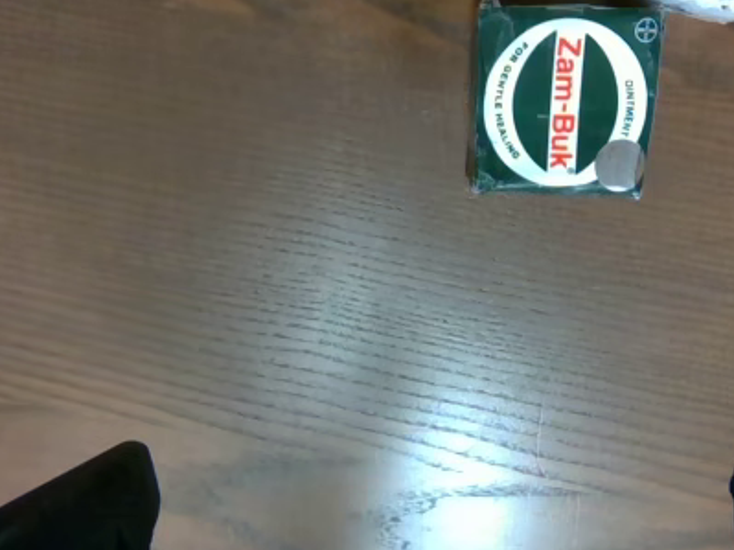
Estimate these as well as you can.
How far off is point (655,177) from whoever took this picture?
~21.9 centimetres.
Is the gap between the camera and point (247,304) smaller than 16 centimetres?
No.
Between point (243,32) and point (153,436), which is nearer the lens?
Point (243,32).
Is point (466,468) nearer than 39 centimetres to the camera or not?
Yes.
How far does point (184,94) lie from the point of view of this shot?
~23.7 centimetres.
